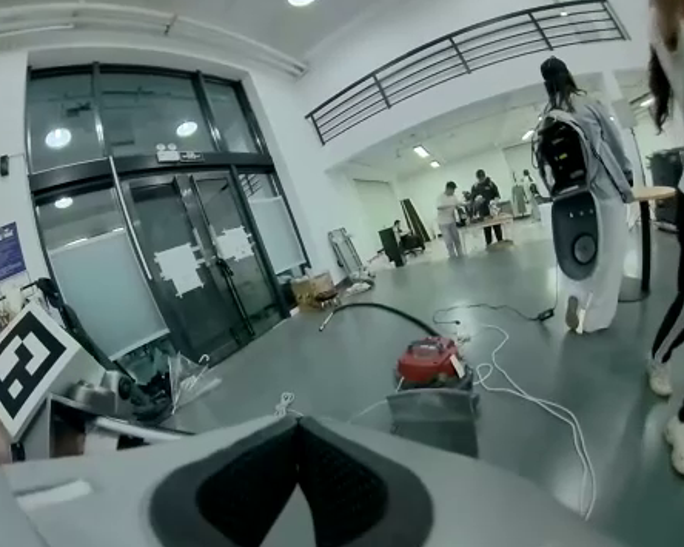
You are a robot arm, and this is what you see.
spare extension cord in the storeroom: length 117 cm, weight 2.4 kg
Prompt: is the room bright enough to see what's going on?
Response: yeah, it's fairly well lit by ceiling lights, though the picture is a bit soft.

Prompt: Could you figure out which of the point at (x=130, y=147) and the point at (x=151, y=404) is farther away?
Response: point at (x=130, y=147)

Prompt: How far off is the vacuum cleaner at (x=430, y=361) from whoever took this picture? I need it in meters. No need to be exact. Leave out the unit.
Response: 0.8

Prompt: Give me the range from the camera to the point at (x=302, y=159). I need it in meters. No need to be exact. Leave out the unit.
Response: 4.2

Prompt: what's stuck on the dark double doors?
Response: there are white sheets of paper on the doors.

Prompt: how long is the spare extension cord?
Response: 117 cm

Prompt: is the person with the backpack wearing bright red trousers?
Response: no, they're white or very pale

